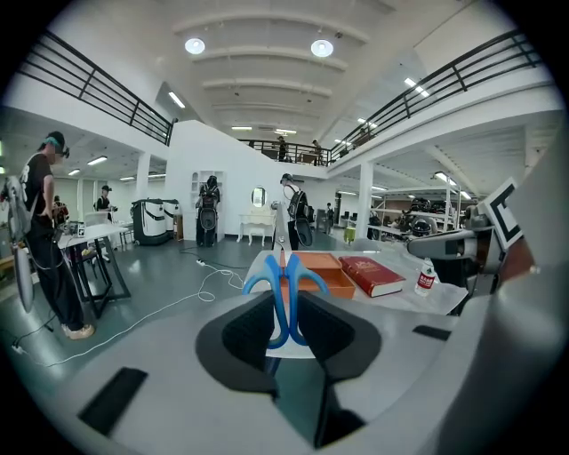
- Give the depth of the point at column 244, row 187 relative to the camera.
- 352.0 centimeters
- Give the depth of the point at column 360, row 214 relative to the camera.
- 329.6 centimeters
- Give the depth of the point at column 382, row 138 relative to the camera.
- 227.2 centimeters
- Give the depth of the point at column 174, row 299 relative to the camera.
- 108.7 centimeters
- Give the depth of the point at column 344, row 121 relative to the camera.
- 426.2 centimeters
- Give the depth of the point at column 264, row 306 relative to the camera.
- 8.9 centimeters
